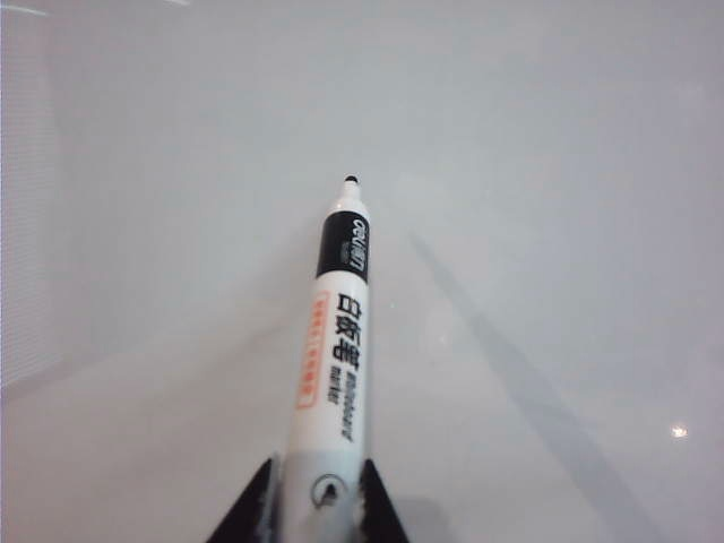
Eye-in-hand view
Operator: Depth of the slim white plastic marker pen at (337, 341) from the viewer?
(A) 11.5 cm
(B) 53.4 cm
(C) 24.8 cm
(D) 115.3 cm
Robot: (A)
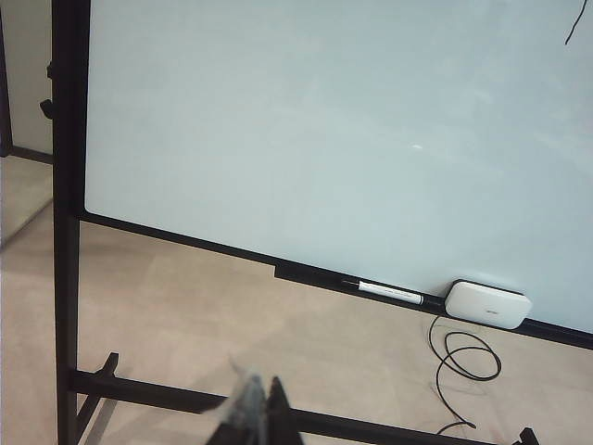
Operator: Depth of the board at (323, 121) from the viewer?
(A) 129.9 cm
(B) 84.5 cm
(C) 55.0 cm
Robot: (C)
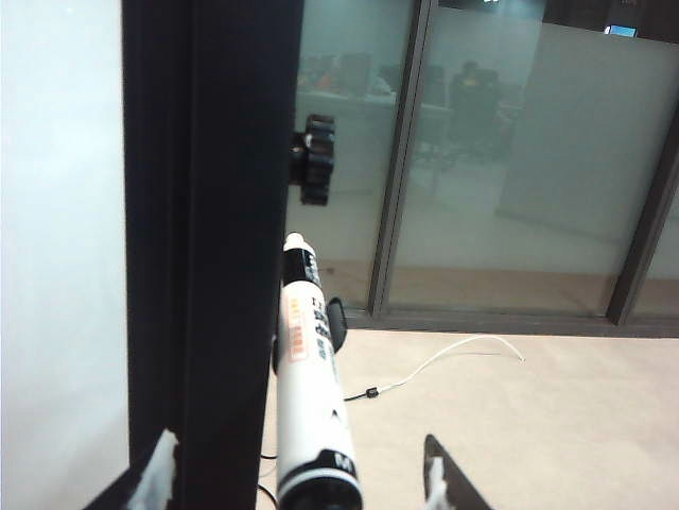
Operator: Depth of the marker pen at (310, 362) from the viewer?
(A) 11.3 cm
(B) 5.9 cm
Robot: (A)
